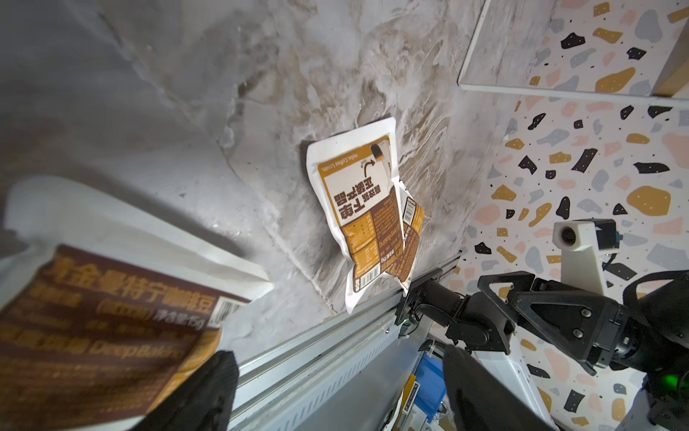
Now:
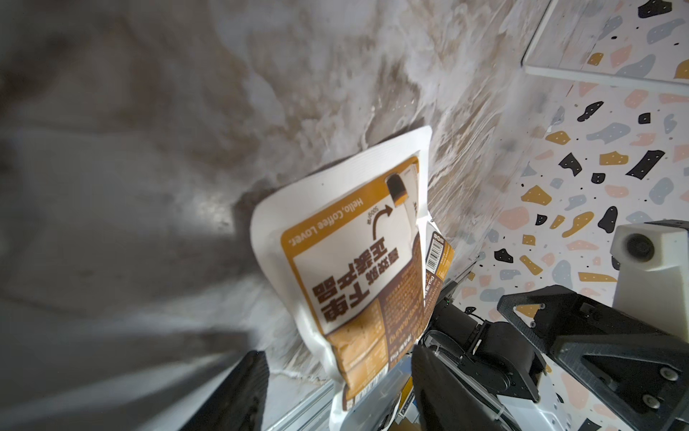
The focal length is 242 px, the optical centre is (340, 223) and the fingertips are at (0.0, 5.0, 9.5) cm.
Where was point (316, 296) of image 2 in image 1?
[335, 201]
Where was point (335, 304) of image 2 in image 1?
[346, 208]
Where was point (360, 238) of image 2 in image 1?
[358, 174]
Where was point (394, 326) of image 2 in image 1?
[382, 235]
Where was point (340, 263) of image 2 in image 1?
[347, 186]
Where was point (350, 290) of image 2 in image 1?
[354, 202]
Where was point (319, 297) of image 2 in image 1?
[337, 202]
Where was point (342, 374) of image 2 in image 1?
[351, 255]
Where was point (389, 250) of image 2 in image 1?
[375, 185]
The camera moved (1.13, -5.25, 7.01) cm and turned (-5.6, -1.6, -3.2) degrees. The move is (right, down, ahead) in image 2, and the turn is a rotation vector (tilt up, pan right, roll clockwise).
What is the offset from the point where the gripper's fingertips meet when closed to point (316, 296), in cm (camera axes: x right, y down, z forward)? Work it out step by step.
Same point in image 1: (335, 201)
Lens distortion: small
With the camera's turn undone = (335, 201) rotated by (5.6, 1.6, 3.2) degrees = (344, 177)
Parallax in y = 177 − 296 = -119 px
Pixels from centre = 177 − 223 = -46 px
Depth = (focal length × move down − pixels from centre × move ahead) ÷ parallax = (242 × (-5.25) − (-46) × 7.01) ÷ (-119) = (-1270.5 − (-322.46)) ÷ (-119) = -948.04 ÷ (-119) = 8.0 cm
Right of the camera ≈ -0.8 cm
Down from the camera ≈ 2.2 cm
Offset = (right, down, depth) − fingertips = (-0.8, 2.2, 8.0) − (0.0, 5.0, 9.5) = (-0.8, -2.8, -1.5) cm
Between the fingers? no
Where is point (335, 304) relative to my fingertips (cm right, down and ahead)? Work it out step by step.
Same point in image 1: (346, 208)
Lens distortion: small
With the camera's turn undone = (346, 208) rotated by (5.6, 1.6, 3.2) degrees = (354, 185)
Parallax in y = 185 − 304 = -119 px
Pixels from centre = 185 − 223 = -38 px
Depth = (focal length × move down − pixels from centre × move ahead) ÷ parallax = (242 × (-5.25) − (-38) × 7.01) ÷ (-119) = (-1270.5 − (-266.38)) ÷ (-119) = -1004.12 ÷ (-119) = 8.4 cm
Right of the camera ≈ -0.2 cm
Down from the camera ≈ 2.6 cm
Offset = (right, down, depth) − fingertips = (-0.2, 2.6, 8.4) − (0.0, 5.0, 9.5) = (-0.2, -2.4, -1.1) cm
Between the fingers? no
